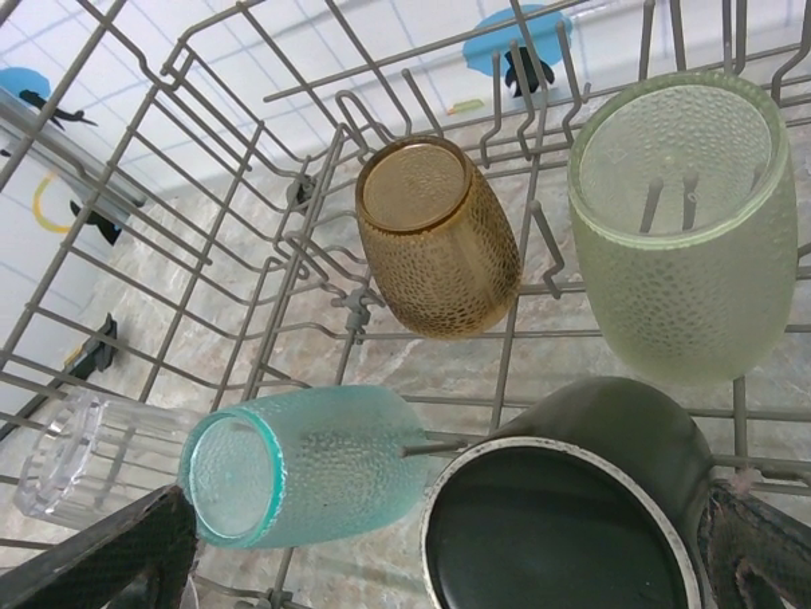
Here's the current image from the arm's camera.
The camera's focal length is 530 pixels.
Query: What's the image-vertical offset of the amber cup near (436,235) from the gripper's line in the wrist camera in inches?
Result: up: 0.6
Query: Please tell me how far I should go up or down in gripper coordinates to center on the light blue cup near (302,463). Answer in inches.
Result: down: 2.5
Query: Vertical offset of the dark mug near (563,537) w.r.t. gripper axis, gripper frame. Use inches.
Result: down: 1.7
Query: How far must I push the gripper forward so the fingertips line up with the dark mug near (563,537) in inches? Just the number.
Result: 1.3
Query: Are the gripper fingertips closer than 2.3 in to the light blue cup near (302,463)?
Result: no
